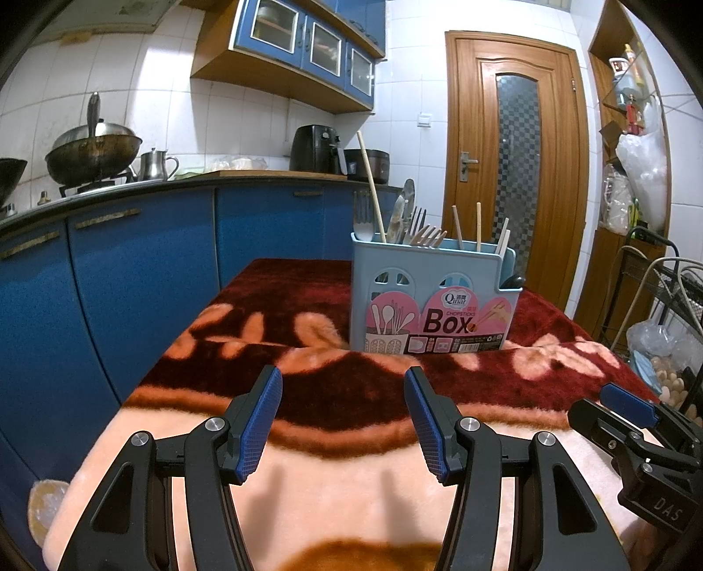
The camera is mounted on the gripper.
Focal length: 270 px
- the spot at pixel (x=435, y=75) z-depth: 45.5 in
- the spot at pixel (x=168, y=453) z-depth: 2.4 in
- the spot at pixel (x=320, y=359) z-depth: 9.8 in
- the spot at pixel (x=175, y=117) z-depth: 29.6 in
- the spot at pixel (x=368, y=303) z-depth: 9.8 in
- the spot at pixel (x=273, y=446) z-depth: 6.1 in
